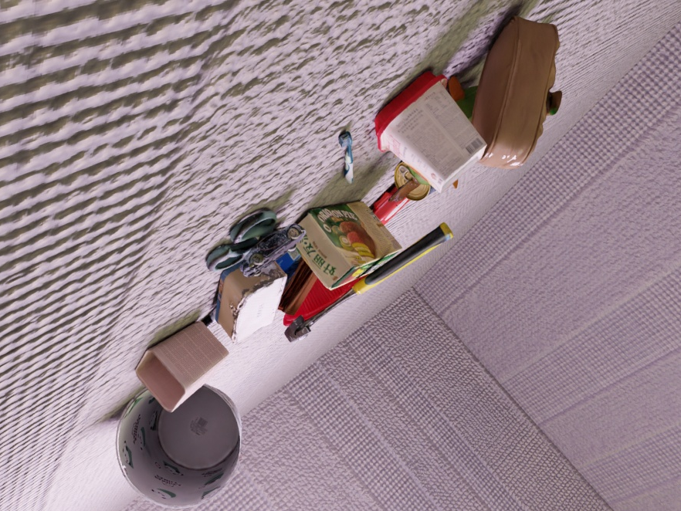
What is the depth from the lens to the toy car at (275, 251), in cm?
95.4
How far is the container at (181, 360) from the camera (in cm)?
112.2
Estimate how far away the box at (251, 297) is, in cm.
109.4
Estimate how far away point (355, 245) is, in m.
1.135
